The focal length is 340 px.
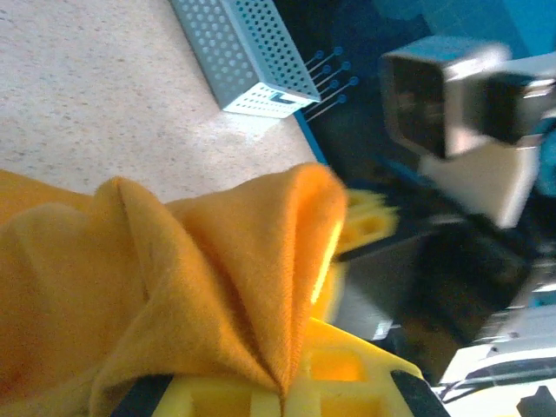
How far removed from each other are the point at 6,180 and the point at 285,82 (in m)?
0.516

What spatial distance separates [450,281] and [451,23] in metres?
0.647

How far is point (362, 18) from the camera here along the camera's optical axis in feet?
2.235

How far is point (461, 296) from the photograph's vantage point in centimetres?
13.8

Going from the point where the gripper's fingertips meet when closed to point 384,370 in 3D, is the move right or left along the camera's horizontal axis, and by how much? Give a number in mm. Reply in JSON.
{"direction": "right", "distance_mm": 18}

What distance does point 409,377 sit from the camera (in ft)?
0.198

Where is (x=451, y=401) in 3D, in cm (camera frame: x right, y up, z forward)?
(36.7, -41.0, 70.7)

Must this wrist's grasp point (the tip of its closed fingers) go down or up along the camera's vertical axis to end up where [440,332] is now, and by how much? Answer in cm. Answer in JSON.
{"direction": "down", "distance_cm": 1.9}

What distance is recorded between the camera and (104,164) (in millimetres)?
312

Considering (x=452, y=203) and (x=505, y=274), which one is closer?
(x=505, y=274)

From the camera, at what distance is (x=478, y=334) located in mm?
130

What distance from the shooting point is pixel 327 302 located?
13.1cm

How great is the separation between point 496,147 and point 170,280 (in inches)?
4.95

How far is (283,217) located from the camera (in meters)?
0.078

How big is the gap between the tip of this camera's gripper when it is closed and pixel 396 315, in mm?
81

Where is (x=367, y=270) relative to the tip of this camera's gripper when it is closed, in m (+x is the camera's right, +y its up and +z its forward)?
(0.033, 0.010, 0.036)

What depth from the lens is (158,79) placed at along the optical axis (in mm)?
421

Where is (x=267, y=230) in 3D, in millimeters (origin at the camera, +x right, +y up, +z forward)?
(-2, -5, 76)

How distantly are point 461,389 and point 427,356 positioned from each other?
2.335 feet

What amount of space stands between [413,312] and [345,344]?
0.099 m

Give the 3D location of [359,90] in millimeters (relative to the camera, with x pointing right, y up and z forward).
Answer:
(172, 248, 714)

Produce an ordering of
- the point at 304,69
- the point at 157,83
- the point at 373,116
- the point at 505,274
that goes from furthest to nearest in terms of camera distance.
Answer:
the point at 373,116, the point at 304,69, the point at 157,83, the point at 505,274

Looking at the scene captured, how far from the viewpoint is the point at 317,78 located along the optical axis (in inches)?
29.52

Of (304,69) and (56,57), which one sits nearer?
(56,57)

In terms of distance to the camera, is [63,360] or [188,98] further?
[188,98]

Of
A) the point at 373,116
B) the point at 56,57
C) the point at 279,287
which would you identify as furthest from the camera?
the point at 373,116
